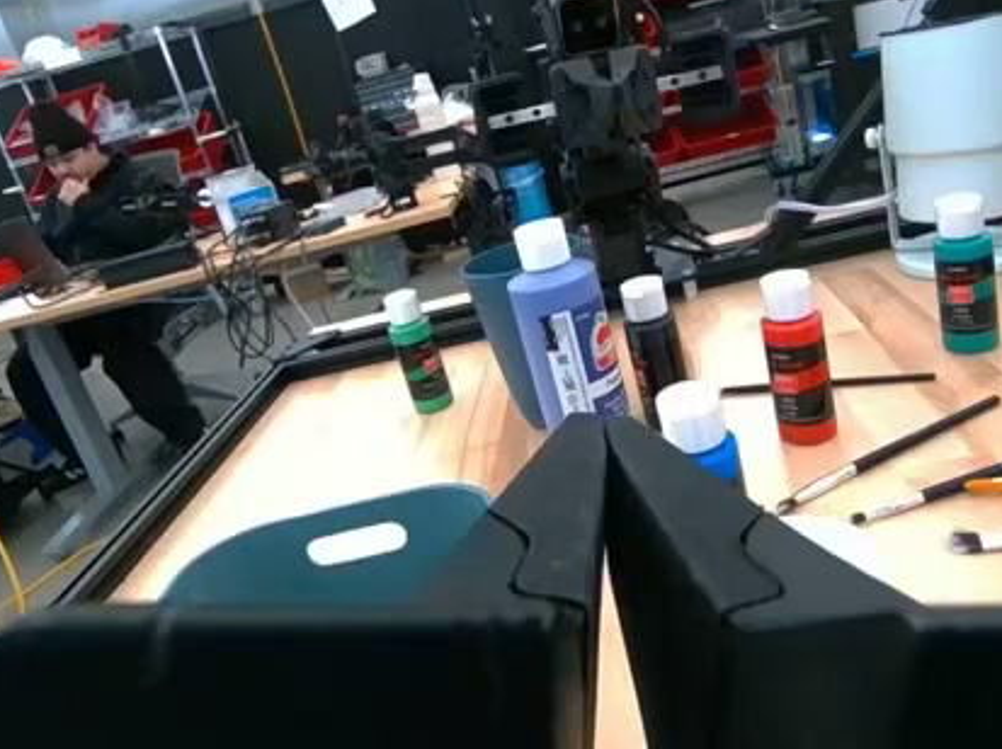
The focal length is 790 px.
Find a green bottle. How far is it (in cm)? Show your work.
Location: (411, 328)
Endpoints: (397, 290), (435, 411)
Span in pixels = √((435 − 397)² + (411 − 290)²) = 127 px
True span ≈ 10.3 cm
Distance from the camera = focal length × true span ÷ span in pixels = 790 × 10.3 ÷ 127 = 64.1 cm
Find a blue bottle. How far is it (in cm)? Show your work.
Location: (556, 292)
Endpoints: (519, 334), (606, 310)
Span in pixels = √((606 − 519)² + (334 − 310)²) = 90 px
True span ≈ 4.9 cm
Distance from the camera = focal length × true span ÷ span in pixels = 790 × 4.9 ÷ 90 = 43.0 cm
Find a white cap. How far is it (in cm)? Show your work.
Location: (690, 398)
Endpoints: (661, 422), (721, 411)
Span in pixels = √((721 − 661)² + (422 − 411)²) = 61 px
True span ≈ 2.5 cm
Distance from the camera = focal length × true span ÷ span in pixels = 790 × 2.5 ÷ 61 = 32.4 cm
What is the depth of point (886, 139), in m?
0.632
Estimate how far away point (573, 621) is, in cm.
5.5
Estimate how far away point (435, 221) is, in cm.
216.5
